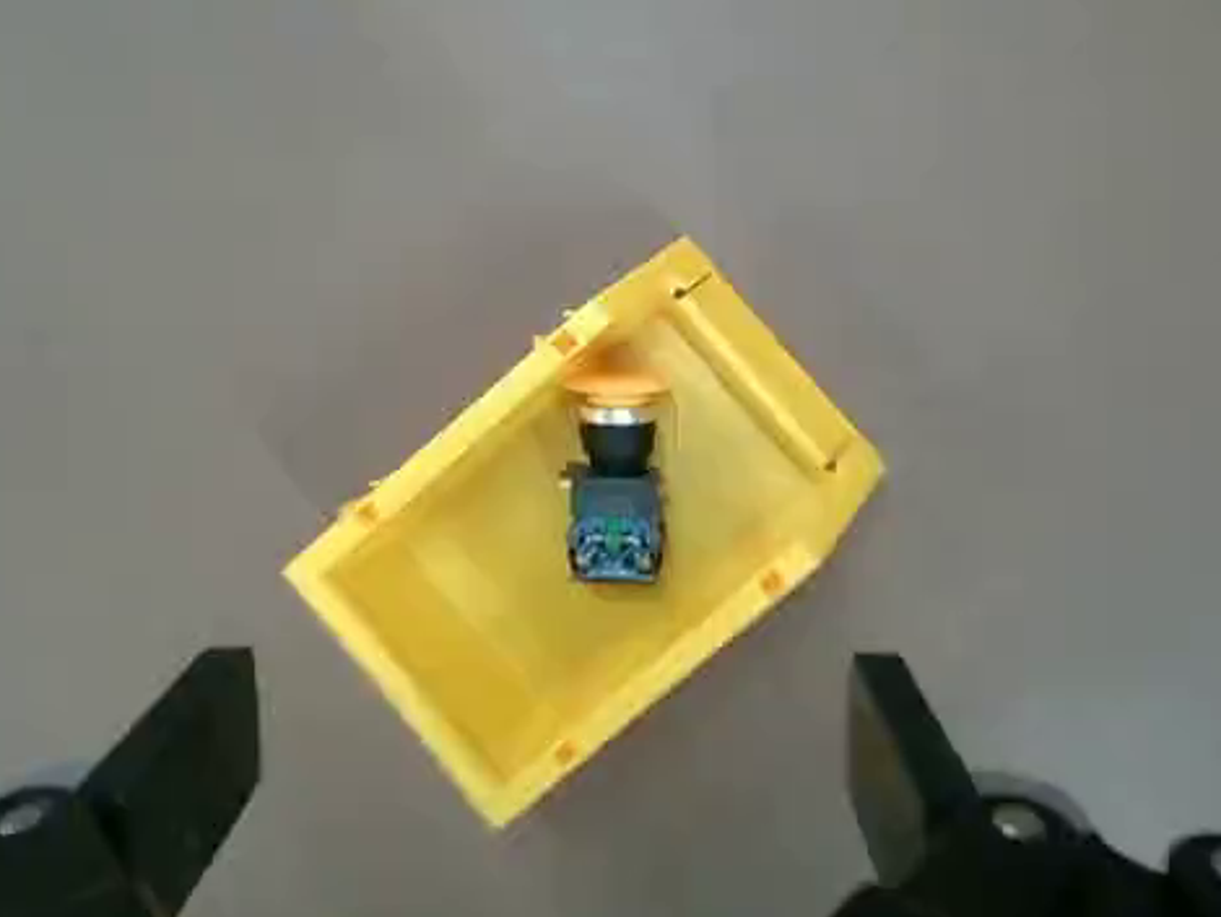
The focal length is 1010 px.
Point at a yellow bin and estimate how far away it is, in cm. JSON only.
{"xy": [513, 663], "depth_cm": 40.7}
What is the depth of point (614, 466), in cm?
38.5
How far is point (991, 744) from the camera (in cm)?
39.6
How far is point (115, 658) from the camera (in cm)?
43.0
